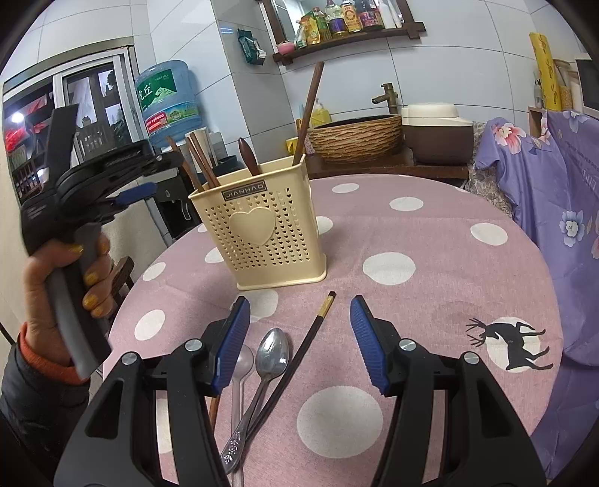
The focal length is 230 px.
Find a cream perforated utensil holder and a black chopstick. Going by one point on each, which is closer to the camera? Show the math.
Cream perforated utensil holder: pixel (262, 221), depth: about 26.0 cm
Black chopstick: pixel (311, 333), depth: about 22.8 cm
Comparison: 22.8 < 26.0
Answer: black chopstick
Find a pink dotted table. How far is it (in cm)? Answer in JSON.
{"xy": [431, 244], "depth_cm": 30.0}
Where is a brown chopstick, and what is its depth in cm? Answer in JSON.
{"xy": [213, 408], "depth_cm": 16.9}
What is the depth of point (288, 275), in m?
0.306
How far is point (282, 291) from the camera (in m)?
0.303
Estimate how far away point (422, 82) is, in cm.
75.4
